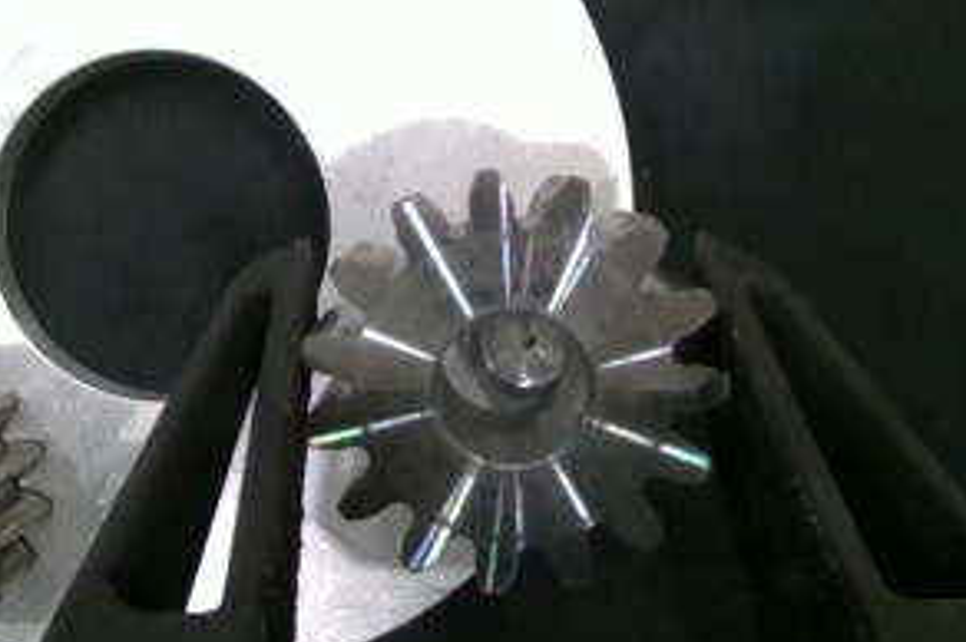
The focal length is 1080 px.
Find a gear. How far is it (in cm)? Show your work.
Location: (514, 388)
Endpoints: (500, 178), (530, 544)
Size in the image = √((530 − 500)² + (544 − 178)²) = 367 px
Real size ≈ 3.6 cm
Distance from the camera = focal length × real size ÷ size in the image = 1080 × 3.6 ÷ 367 = 10.6 cm
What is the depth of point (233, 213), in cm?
16.2
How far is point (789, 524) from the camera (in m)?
0.088
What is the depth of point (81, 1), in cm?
15.5
